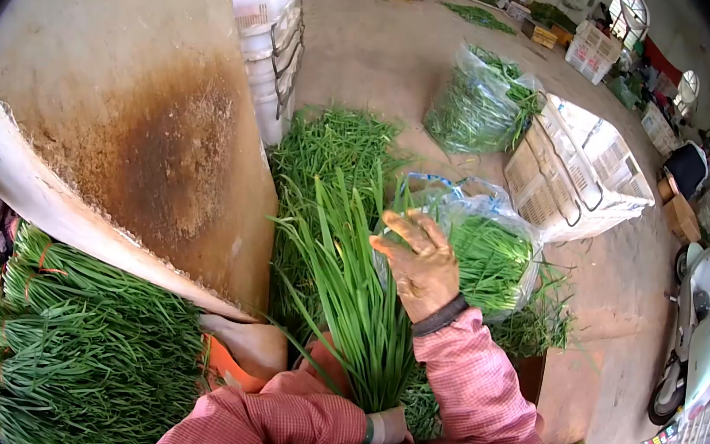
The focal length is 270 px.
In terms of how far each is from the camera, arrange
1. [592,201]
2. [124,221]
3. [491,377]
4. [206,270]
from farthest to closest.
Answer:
[592,201]
[206,270]
[491,377]
[124,221]

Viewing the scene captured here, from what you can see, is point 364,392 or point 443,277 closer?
point 443,277

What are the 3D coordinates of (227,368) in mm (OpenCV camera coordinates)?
(-354, 402, 613)

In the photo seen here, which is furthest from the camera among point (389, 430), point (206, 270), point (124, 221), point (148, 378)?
point (148, 378)

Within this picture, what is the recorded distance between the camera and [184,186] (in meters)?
0.31

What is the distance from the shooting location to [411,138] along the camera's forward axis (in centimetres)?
116.2

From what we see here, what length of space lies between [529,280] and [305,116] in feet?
3.79

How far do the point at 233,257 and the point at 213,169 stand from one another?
19.5 centimetres

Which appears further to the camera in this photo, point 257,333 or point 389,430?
point 257,333

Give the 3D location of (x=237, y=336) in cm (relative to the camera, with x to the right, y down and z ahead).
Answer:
(-33.6, 32.1, 67.2)

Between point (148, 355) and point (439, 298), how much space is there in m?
0.71

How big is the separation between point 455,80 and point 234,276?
1066 millimetres

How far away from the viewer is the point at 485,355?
237 mm

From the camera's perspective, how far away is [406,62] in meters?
1.49

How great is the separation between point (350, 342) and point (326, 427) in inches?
5.07

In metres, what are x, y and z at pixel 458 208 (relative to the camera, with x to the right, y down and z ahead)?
(0.324, -0.046, 0.812)

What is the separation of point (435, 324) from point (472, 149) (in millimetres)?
1084

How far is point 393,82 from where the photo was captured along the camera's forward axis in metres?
1.39

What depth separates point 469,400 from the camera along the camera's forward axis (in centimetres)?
22.6

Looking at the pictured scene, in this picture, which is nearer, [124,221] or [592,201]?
[124,221]

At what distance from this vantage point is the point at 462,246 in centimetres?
77.7

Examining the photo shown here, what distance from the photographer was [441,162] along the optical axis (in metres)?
1.12

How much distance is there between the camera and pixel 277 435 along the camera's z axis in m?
0.25
